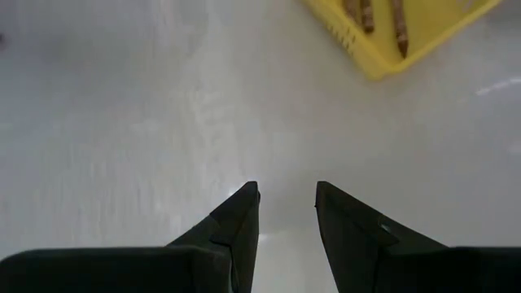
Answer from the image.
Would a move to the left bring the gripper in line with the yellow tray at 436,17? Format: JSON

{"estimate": false}

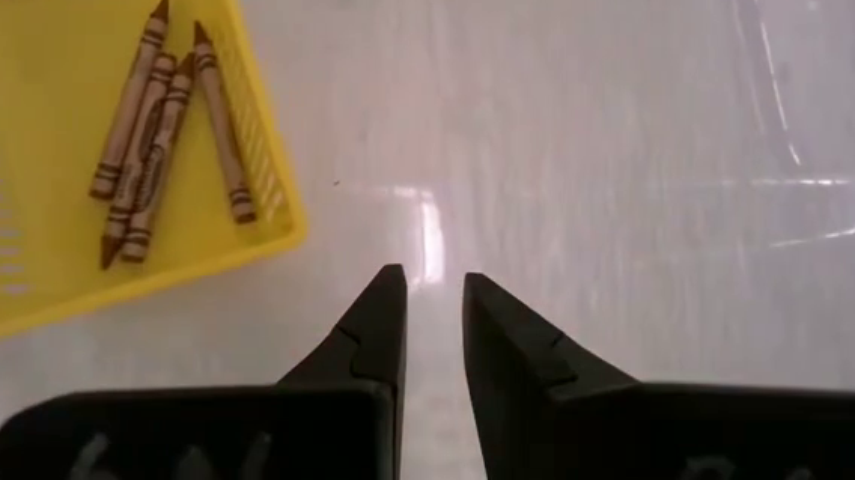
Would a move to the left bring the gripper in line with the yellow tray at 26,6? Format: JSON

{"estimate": true}

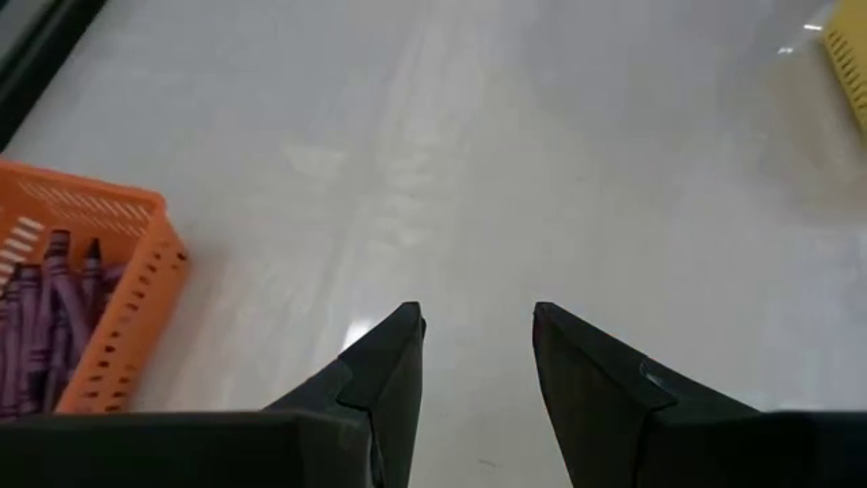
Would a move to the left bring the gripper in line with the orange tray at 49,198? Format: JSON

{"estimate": true}

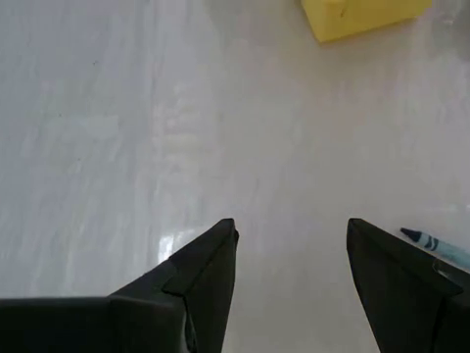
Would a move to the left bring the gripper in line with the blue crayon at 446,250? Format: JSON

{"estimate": false}

